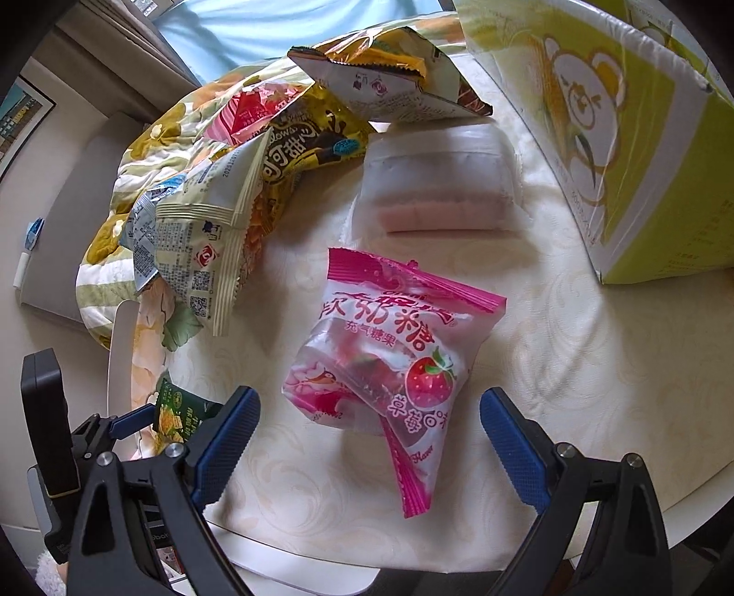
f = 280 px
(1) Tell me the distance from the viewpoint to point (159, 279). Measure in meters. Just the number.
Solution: 0.248
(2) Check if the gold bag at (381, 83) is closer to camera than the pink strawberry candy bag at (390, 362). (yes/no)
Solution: no
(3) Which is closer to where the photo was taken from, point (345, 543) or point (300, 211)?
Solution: point (345, 543)
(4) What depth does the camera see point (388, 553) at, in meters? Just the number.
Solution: 0.109
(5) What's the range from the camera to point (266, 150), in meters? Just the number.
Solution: 0.132
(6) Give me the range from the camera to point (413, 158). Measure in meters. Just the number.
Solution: 0.134
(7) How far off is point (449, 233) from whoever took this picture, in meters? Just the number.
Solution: 0.150
